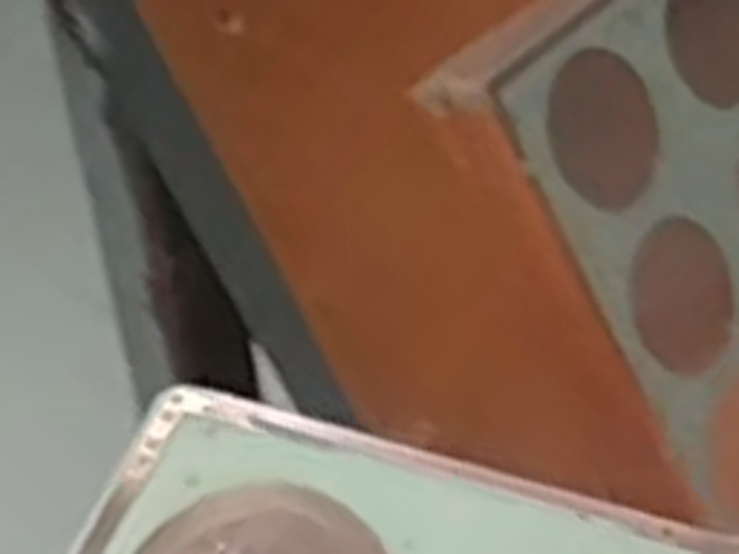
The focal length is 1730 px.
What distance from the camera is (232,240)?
625 millimetres

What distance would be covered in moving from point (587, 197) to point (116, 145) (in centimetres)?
17.7

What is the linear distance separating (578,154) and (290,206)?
0.122m

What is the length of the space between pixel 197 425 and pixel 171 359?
258mm

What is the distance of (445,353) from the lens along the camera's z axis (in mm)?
641

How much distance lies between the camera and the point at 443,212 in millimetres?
642

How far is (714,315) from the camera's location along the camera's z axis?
2.311 feet

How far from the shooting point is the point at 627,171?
68.3 cm

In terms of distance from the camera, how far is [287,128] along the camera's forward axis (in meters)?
0.612

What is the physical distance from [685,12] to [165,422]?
1.141ft

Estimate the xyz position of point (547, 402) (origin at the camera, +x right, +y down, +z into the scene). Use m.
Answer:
(0.067, 0.048, 0.656)

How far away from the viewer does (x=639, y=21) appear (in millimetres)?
683

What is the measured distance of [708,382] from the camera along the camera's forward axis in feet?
2.280

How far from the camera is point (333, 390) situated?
0.635m

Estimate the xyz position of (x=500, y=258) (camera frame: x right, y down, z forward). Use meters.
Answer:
(0.049, -0.007, 0.653)

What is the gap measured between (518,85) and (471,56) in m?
0.025

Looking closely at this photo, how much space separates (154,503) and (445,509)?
0.070m

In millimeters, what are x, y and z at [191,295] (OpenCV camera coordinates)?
(-67, 7, 680)
